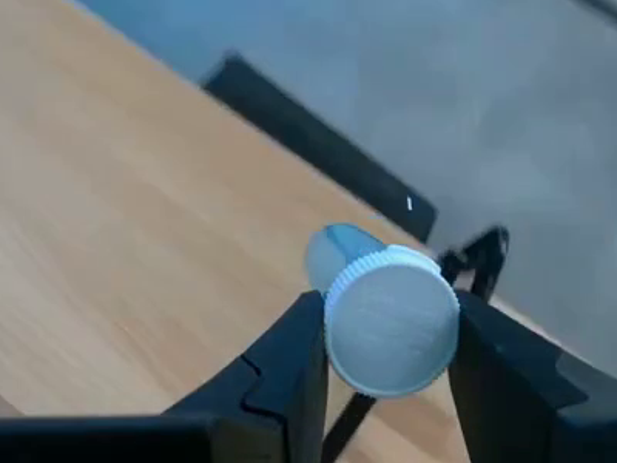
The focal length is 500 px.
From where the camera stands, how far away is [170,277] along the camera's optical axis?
28.3 centimetres

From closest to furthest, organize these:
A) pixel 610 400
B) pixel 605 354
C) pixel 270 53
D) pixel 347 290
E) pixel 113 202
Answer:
pixel 610 400
pixel 347 290
pixel 113 202
pixel 605 354
pixel 270 53

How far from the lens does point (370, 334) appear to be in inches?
3.51

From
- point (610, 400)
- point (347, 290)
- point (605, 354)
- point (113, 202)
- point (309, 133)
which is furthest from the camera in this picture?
point (605, 354)

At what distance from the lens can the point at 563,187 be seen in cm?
133.4

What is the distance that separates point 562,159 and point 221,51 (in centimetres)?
100.5

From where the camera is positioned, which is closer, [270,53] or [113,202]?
[113,202]

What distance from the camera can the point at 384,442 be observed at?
1.311 feet

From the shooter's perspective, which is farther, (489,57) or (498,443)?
(489,57)

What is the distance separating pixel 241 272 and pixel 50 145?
13.5cm

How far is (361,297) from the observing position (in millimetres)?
88

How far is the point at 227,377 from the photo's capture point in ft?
0.226

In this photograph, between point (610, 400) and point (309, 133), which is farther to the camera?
point (309, 133)

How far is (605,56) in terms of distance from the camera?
1.440 m

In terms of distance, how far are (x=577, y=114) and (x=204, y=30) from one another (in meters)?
1.100

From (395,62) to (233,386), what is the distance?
1.467 metres

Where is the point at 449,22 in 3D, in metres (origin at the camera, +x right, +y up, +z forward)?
(0.423, 0.625, 1.456)

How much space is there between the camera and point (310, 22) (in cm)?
144.1

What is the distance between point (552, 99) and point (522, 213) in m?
0.373

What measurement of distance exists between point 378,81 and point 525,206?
53.6 centimetres

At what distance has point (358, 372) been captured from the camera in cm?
9.0

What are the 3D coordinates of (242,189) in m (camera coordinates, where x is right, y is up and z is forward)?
(-0.038, 0.025, 0.296)

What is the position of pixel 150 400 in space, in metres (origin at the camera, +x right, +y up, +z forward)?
(-0.082, -0.088, 0.267)
